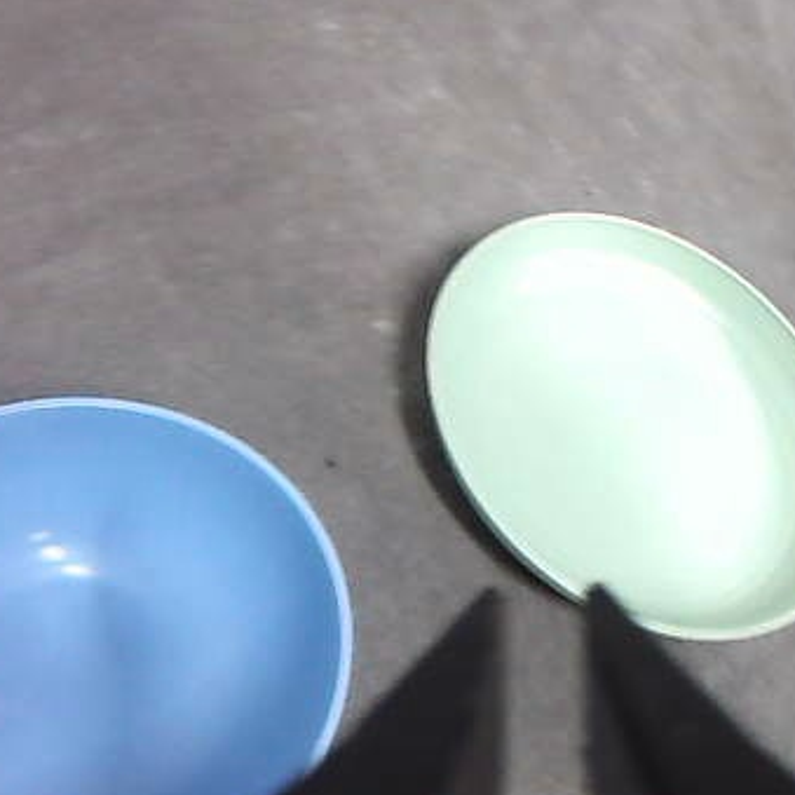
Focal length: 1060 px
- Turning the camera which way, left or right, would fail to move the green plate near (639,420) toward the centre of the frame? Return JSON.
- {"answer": "left"}
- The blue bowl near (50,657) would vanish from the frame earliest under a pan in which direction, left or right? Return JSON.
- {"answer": "right"}
